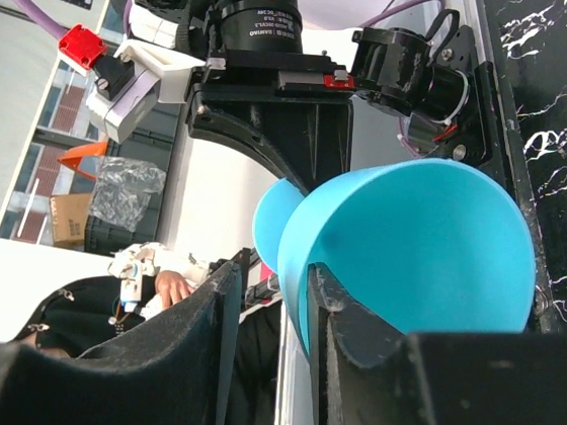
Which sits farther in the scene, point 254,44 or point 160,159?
point 160,159

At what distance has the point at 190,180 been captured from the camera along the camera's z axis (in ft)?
7.681

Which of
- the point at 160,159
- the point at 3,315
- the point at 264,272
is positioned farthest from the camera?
the point at 160,159

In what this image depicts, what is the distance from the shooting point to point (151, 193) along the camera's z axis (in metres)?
2.263

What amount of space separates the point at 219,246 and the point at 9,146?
1338mm

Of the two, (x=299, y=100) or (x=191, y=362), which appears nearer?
(x=191, y=362)

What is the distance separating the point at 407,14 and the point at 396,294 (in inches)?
25.06

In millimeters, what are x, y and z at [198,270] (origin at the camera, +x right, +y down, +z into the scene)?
(-214, 147, 1117)

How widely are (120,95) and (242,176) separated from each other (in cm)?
218.1

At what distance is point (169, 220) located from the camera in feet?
7.412

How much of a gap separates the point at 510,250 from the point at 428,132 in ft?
1.426

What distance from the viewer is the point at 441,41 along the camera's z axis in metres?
0.581

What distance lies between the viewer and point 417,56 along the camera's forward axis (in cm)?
46.1

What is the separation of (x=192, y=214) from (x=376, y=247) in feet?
6.945

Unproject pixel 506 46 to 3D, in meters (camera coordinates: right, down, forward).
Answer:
(0.246, -0.184, 0.476)

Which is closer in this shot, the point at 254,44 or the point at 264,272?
the point at 254,44

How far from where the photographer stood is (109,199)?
220.0 centimetres

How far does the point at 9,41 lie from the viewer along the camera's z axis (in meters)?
2.692

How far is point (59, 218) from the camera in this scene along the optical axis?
228.4 cm

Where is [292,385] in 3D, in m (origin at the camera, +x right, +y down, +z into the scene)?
(0.016, 0.316, 0.798)

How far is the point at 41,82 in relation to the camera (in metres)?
2.671

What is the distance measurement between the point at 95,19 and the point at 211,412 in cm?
334.9

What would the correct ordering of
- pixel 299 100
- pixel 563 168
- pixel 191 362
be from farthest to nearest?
pixel 563 168 > pixel 299 100 > pixel 191 362
